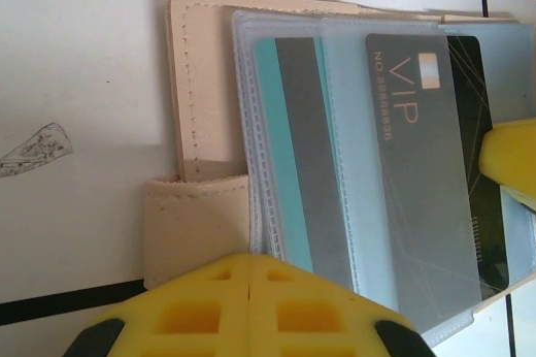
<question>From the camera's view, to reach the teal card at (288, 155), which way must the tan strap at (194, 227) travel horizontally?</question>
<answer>right</answer>
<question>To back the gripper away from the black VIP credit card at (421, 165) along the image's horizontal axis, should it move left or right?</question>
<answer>left</answer>
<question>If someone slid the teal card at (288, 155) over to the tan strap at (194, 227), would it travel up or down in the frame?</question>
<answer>down</answer>
